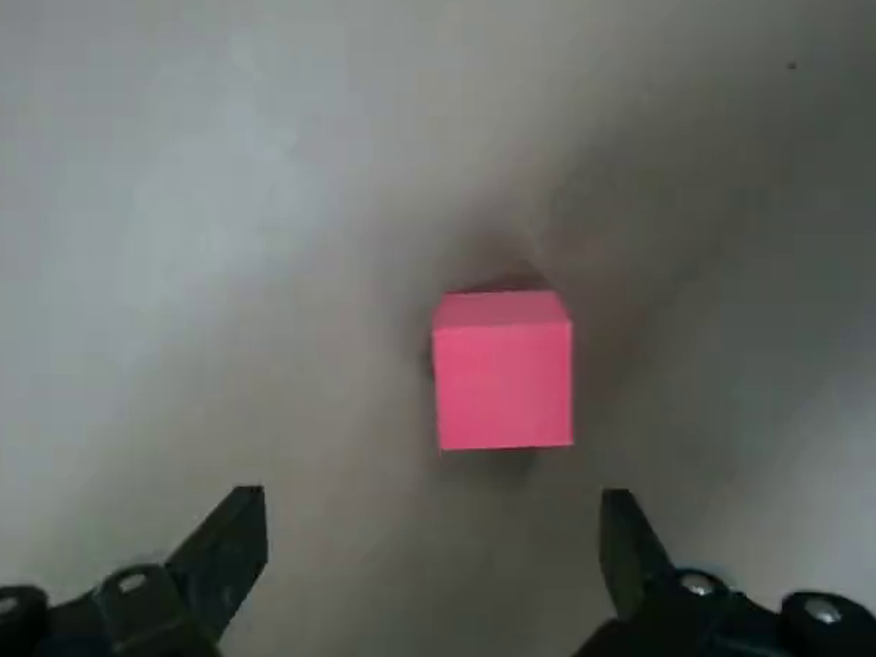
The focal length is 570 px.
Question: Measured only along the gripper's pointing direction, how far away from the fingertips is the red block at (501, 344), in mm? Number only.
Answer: 87

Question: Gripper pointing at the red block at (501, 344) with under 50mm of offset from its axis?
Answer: Yes

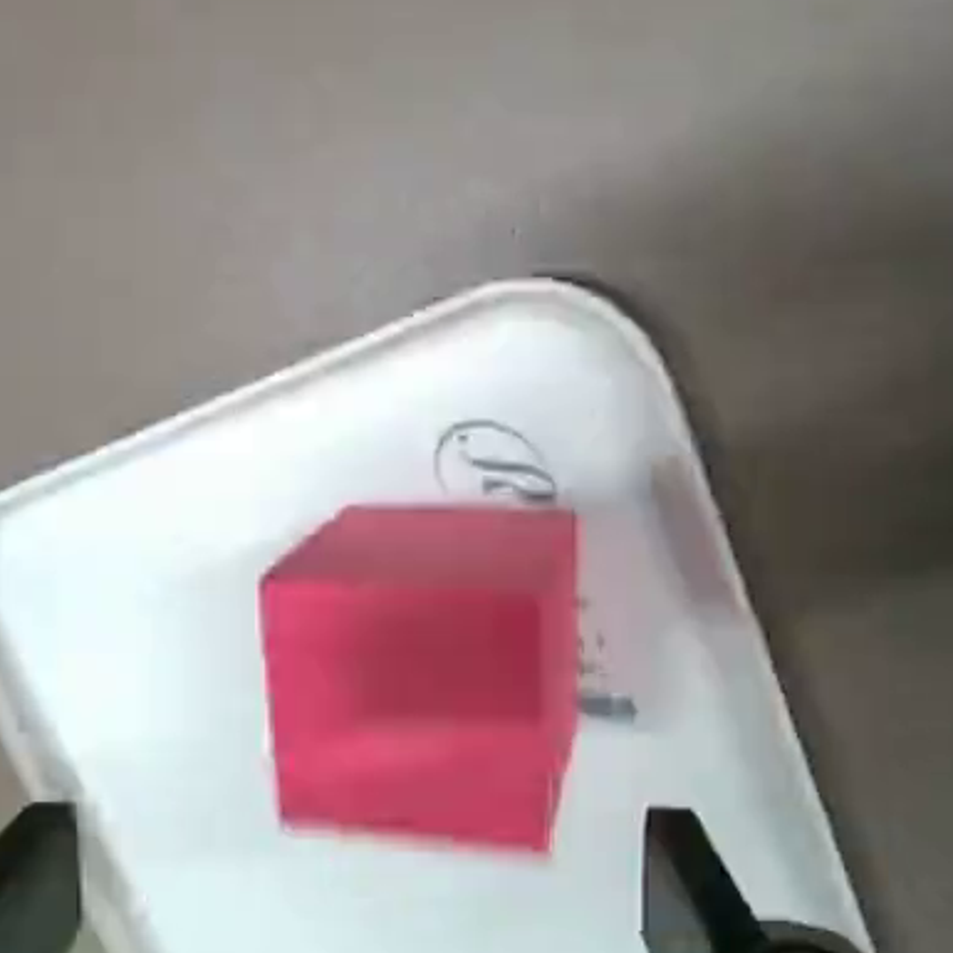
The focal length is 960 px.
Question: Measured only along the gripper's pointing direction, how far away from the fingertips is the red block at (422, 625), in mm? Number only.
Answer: 46

